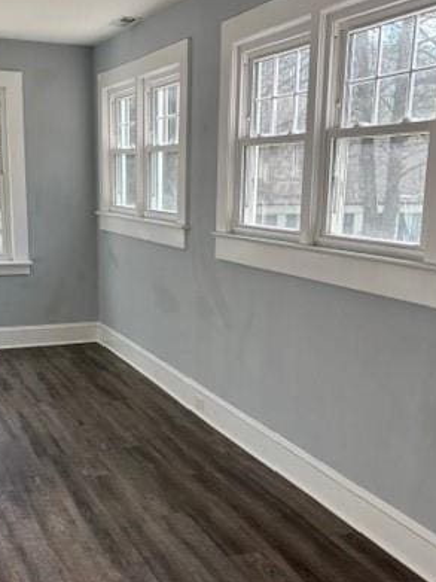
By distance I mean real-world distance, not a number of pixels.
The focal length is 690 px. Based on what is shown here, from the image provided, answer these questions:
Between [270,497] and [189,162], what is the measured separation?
210cm

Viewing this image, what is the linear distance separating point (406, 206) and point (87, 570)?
1.86 metres

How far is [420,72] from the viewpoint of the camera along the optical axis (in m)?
2.67

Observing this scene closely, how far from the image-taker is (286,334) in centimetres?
346

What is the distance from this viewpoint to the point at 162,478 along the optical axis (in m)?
3.41

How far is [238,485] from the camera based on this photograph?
3353 mm

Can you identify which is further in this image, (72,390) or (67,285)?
(67,285)

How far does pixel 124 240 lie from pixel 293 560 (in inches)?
134

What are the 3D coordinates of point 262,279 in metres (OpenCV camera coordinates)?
(0.23, -0.06, 3.64)

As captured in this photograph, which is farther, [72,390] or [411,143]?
[72,390]

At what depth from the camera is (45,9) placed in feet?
15.3

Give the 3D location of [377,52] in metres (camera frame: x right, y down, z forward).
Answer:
(0.63, -0.94, 2.90)

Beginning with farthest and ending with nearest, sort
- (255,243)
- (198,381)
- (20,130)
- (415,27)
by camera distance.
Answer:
1. (20,130)
2. (198,381)
3. (255,243)
4. (415,27)

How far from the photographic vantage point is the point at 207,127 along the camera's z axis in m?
4.10

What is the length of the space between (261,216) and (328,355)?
3.12 ft

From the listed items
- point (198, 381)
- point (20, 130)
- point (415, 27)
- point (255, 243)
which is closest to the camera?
point (415, 27)

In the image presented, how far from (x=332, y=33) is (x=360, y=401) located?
1.57m

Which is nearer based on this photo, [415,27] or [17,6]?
[415,27]

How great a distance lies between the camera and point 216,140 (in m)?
4.00

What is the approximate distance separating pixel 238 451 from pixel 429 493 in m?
1.38

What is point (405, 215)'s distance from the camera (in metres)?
2.76

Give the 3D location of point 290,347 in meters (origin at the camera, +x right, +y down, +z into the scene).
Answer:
(0.36, 0.28, 3.43)

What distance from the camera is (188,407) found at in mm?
4497
